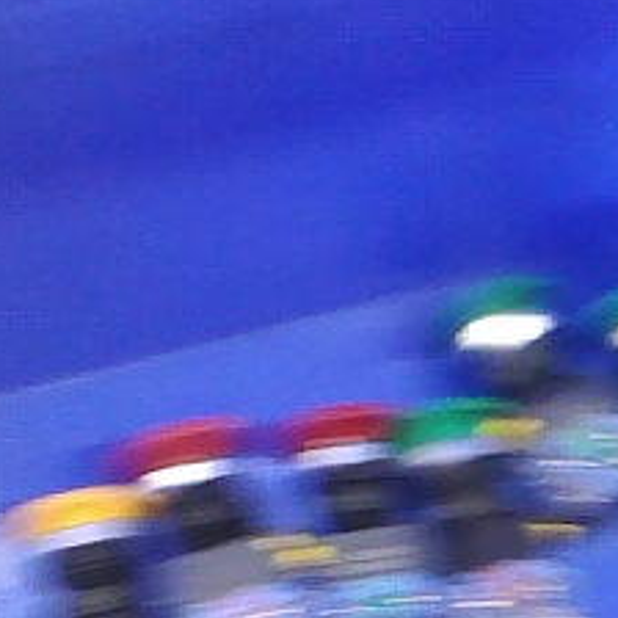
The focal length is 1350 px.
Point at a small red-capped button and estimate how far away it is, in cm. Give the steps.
Pixel: (340, 423)
Edge pixels: (284, 431), (391, 420)
Apparent size = sqrt((391 - 284)^2 + (431 - 420)^2) = 108 px
Actual size: about 3.1 cm
Distance from the camera = focal length * actual size / apparent size = 1350 * 3.1 / 108 = 38.8 cm
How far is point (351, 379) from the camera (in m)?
0.43
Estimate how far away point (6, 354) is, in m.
0.40
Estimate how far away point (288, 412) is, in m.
0.43
